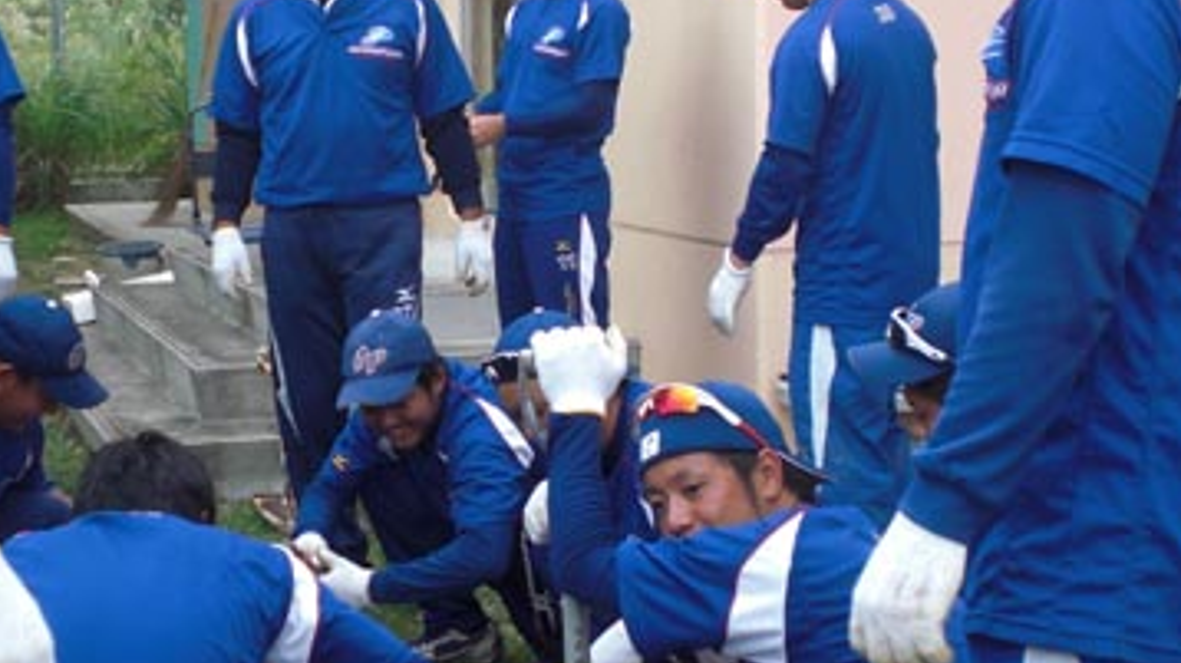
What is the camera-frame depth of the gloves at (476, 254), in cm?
525.0
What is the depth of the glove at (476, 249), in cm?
525.0
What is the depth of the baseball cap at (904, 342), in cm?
405.0
